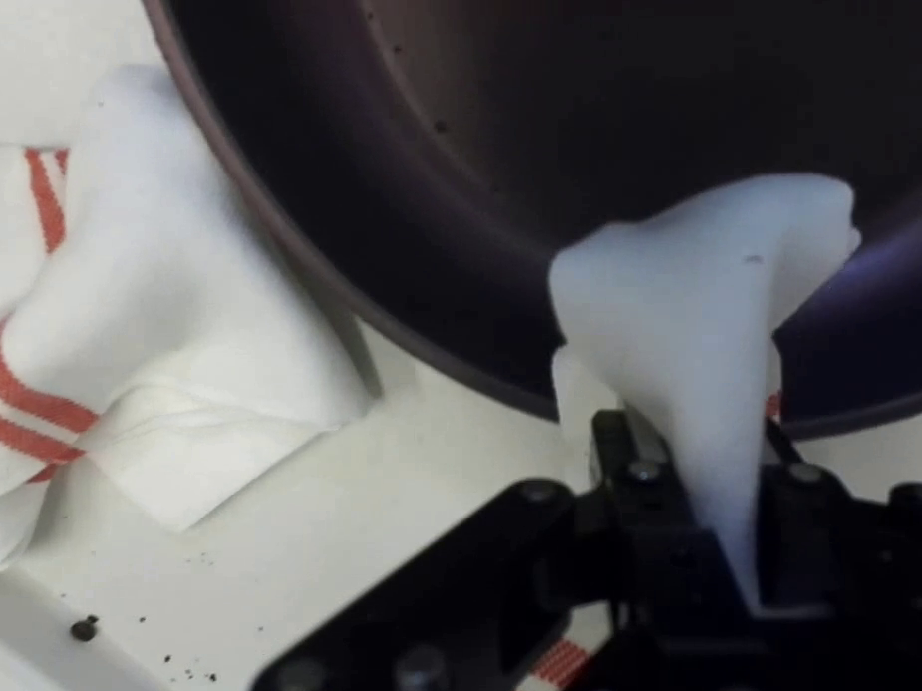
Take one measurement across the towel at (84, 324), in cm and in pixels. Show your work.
Real size: about 15.4 cm
Opposite edges: (19, 147), (158, 522)
Size in the image = sqrt((158 - 19)^2 + (522 - 147)^2) = 400 px
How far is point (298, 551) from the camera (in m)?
0.324
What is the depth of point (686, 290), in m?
0.153
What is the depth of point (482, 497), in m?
0.310
